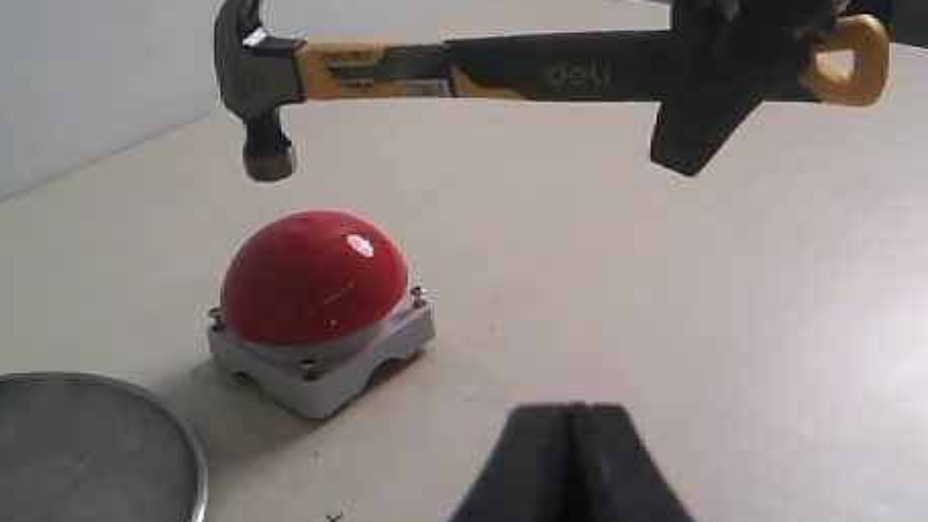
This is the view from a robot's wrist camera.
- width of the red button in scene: 8.8 centimetres
